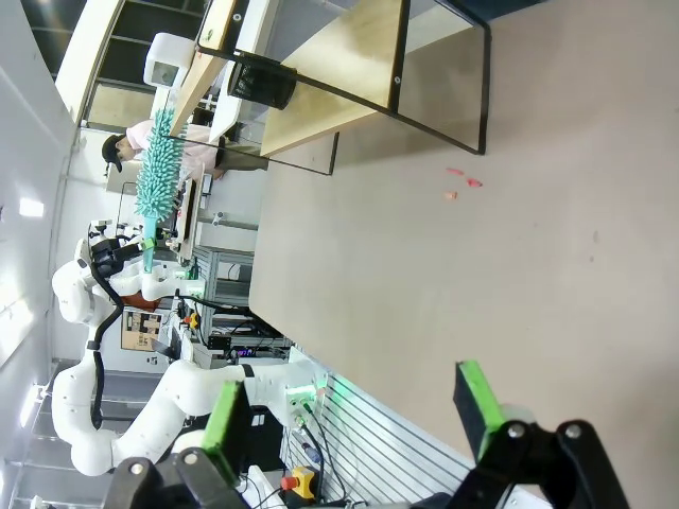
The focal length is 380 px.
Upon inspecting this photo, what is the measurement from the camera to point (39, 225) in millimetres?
3325

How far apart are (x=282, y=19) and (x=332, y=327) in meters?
1.873

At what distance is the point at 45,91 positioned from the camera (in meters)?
2.606

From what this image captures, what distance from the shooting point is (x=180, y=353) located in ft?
8.230

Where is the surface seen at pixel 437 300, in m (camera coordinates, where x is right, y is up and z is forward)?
(0.132, -0.052, 0.504)

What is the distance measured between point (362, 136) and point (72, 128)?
4.715 m

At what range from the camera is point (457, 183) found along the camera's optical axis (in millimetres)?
493

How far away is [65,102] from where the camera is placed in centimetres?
347.2

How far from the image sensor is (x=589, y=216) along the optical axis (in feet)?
1.079

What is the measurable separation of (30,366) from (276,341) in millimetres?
3415

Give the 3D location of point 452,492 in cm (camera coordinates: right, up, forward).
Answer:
(20.3, -41.5, 58.3)

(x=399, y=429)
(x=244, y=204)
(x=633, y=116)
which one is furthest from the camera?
(x=244, y=204)

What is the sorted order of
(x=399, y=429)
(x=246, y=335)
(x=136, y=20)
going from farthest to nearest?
(x=136, y=20), (x=246, y=335), (x=399, y=429)

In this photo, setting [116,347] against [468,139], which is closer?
[468,139]

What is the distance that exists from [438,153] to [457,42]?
185 millimetres

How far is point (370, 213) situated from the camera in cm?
66.0

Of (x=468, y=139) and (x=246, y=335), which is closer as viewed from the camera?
(x=468, y=139)

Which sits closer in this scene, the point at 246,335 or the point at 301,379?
the point at 301,379

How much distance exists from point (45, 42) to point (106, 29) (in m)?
0.863

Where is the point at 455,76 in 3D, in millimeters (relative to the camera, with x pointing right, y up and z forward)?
(172, 276, 506)

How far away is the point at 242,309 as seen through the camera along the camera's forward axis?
2539 millimetres

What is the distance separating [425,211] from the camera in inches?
21.36

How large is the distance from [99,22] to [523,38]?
206.09 inches
